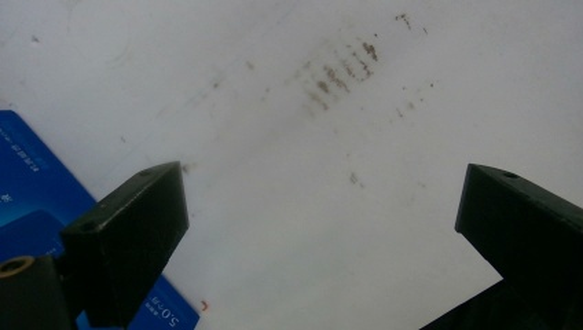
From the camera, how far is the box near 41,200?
220mm
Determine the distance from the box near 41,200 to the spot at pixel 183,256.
117mm
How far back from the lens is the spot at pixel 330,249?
269mm
